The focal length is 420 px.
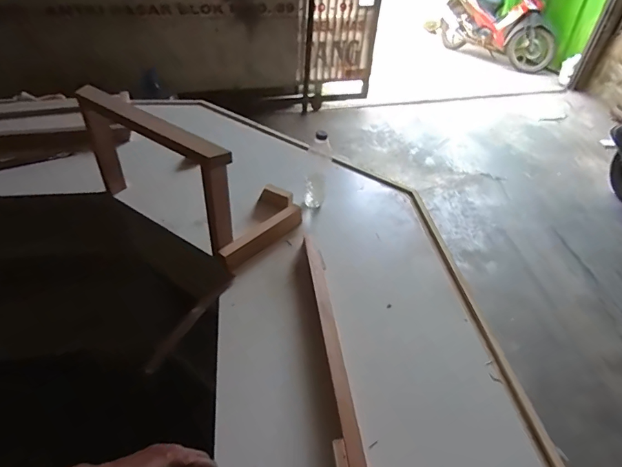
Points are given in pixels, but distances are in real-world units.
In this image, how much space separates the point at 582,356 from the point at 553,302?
309 millimetres

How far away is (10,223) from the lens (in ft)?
4.46

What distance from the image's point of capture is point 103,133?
4.516ft

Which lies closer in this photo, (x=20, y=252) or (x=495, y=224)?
(x=20, y=252)

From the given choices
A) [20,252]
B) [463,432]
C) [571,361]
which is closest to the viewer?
[463,432]

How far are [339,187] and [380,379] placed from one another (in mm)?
586

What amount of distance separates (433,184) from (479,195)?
11.96 inches

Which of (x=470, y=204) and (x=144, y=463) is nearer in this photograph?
(x=144, y=463)

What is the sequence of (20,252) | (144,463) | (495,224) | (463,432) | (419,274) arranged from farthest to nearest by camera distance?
(495,224), (20,252), (419,274), (463,432), (144,463)

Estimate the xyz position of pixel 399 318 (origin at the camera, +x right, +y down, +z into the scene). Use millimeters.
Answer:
(203, 193, 959)

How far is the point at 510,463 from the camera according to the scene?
745 millimetres

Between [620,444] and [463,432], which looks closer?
[463,432]

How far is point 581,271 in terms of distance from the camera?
7.222 feet

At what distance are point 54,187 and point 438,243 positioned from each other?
1115mm

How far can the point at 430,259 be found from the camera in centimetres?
109.0

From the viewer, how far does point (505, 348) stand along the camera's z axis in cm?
198.6

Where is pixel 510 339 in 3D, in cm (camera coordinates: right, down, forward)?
(95.6, 50.5, 199.8)

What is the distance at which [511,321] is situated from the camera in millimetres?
2031

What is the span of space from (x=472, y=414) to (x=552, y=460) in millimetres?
148

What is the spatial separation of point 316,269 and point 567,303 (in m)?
1.71

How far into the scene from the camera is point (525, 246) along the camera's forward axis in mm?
2353

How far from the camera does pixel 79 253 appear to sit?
60.76 inches

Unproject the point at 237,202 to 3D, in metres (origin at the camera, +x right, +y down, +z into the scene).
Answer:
(-0.262, -0.111, 1.550)
